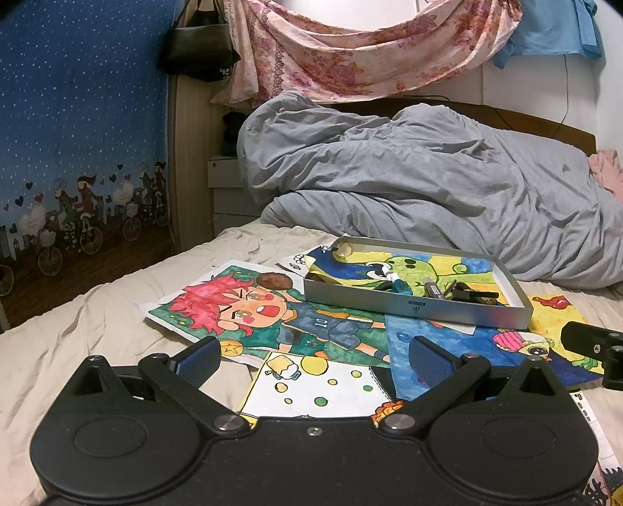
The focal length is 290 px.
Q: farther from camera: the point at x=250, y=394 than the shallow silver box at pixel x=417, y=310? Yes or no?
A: No.
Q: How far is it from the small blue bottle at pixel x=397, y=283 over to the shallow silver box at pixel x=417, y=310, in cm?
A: Around 7.2 cm.
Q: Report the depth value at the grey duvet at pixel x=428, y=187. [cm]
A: Around 63.9 cm.
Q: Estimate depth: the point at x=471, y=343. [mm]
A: Around 326 mm.
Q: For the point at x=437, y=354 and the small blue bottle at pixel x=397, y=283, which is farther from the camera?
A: The small blue bottle at pixel x=397, y=283.
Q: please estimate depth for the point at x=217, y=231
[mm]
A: Around 1389 mm.
